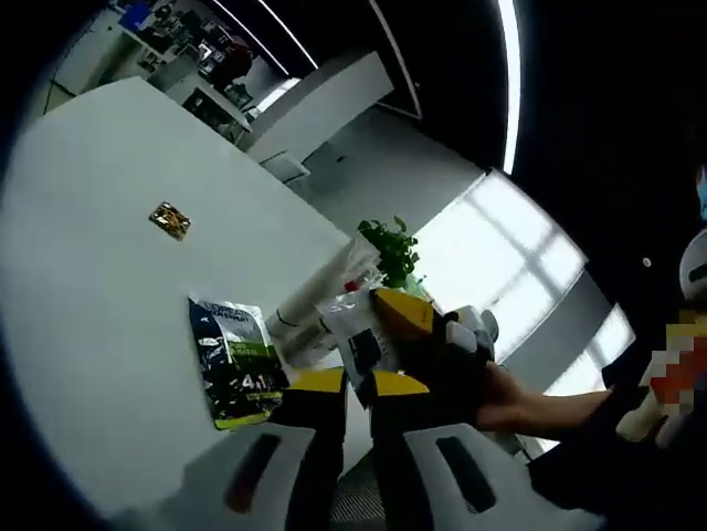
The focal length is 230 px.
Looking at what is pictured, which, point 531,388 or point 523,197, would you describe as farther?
point 523,197

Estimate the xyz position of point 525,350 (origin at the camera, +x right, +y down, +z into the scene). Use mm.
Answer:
(1766, 904, 1890)

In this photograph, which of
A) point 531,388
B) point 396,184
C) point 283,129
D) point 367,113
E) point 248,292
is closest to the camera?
point 248,292

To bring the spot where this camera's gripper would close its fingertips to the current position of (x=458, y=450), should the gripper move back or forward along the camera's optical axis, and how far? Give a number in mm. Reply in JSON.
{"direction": "back", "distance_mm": 79}

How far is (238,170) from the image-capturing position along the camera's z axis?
699 millimetres

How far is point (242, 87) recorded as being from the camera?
2627 mm

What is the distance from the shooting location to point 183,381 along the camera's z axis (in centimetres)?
14.5

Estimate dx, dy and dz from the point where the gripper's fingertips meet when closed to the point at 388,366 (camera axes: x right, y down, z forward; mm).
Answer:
(22, 15, 15)

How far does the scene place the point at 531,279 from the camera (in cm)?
208.2

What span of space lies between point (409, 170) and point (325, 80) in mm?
1666

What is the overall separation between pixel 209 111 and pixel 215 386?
3547 millimetres

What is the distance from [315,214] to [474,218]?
6.585 ft

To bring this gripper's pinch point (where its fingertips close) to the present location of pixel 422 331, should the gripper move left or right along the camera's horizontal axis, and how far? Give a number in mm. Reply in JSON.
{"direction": "right", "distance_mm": 47}

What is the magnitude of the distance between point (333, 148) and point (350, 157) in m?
0.430

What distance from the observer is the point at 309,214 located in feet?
4.052

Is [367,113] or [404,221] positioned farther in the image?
[367,113]

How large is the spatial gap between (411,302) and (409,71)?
3406mm

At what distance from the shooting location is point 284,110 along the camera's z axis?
231.1cm

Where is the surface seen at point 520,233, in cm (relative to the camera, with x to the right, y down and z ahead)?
(189.9, -35.9, 224.2)

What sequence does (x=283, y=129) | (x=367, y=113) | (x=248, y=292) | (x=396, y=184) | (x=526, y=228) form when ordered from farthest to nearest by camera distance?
1. (x=367, y=113)
2. (x=396, y=184)
3. (x=283, y=129)
4. (x=526, y=228)
5. (x=248, y=292)

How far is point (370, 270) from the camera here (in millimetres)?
336

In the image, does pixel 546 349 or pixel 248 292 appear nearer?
pixel 248 292

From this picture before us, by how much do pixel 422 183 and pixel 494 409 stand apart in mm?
3018

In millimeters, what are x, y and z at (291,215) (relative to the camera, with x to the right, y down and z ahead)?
(-263, -193, 870)

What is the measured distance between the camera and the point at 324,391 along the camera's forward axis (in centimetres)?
8.8

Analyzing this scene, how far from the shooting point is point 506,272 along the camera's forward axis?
222.4cm

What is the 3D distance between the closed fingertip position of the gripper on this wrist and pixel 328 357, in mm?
286
